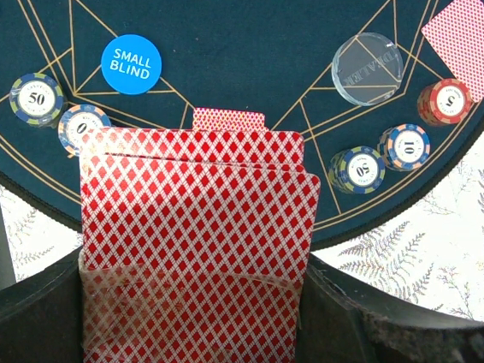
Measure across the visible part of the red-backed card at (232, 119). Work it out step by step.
Real size ~ 6.2 cm
Edge pixels: (193, 118), (264, 120)
Size in the image = sqrt((264 - 193)**2 + (120 - 118)**2) = 71 px
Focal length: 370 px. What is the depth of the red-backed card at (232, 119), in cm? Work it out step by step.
Depth = focal length * real size / size in the image = 370 * 6.2 / 71 = 32.3 cm
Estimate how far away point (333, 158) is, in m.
0.330
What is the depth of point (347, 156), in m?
0.311
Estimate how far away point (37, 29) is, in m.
0.303
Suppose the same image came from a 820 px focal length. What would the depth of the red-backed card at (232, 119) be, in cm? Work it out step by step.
Depth = focal length * real size / size in the image = 820 * 6.2 / 71 = 71.6 cm
